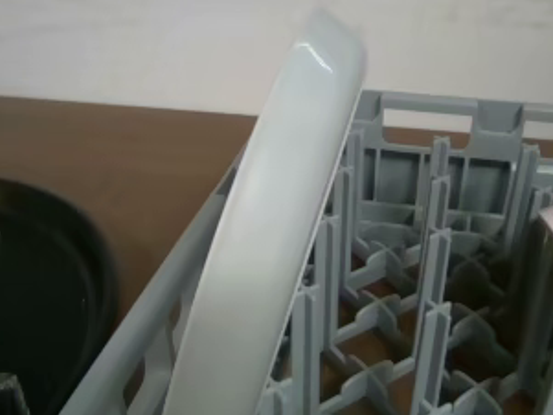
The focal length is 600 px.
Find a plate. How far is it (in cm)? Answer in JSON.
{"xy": [258, 245], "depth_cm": 14.0}
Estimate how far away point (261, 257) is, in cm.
14.0
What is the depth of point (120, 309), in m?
0.376
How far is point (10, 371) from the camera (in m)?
0.327
